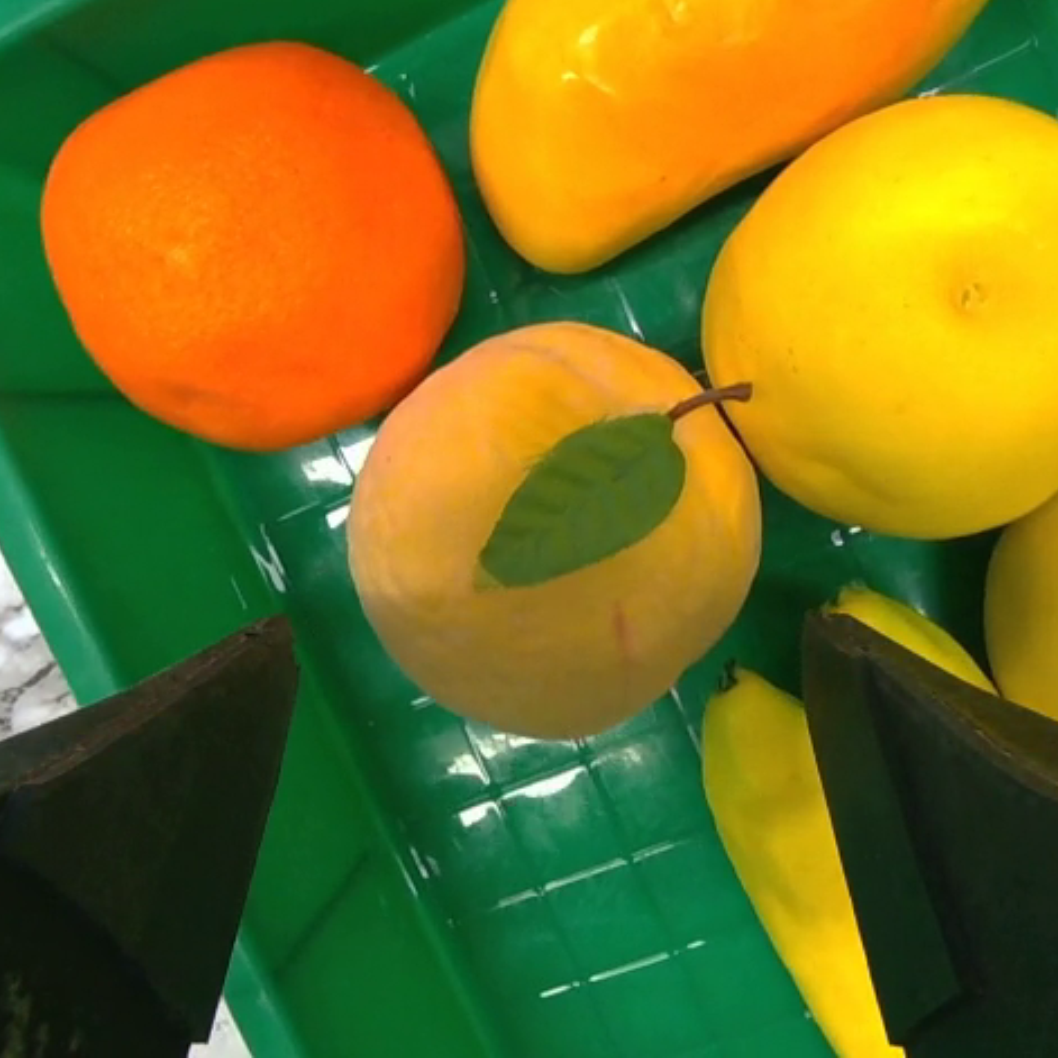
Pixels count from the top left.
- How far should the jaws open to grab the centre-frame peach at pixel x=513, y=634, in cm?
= 7.1
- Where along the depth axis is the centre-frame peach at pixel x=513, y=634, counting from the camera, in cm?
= 13.7
